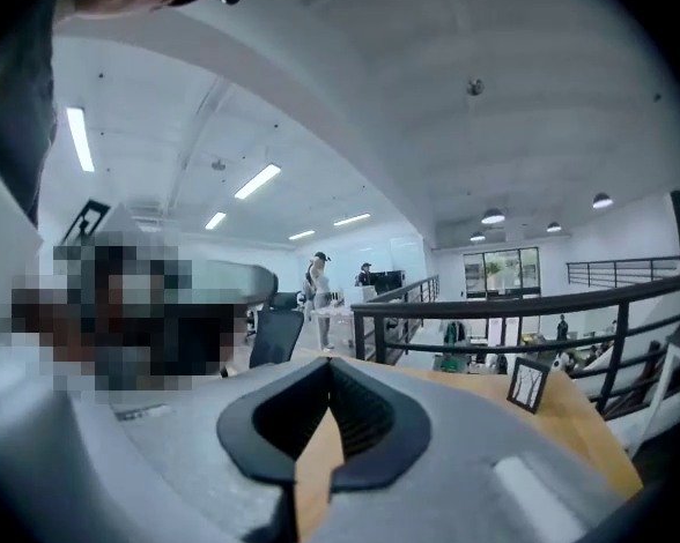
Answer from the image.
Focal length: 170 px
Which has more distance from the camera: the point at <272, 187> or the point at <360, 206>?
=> The point at <360, 206> is the more distant one.
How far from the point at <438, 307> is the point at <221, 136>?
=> Just about 11.2 ft.
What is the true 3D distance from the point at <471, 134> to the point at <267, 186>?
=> Somewhere around 14.2 ft.
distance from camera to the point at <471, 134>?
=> The point at <471, 134> sits about 7.3 ft away.
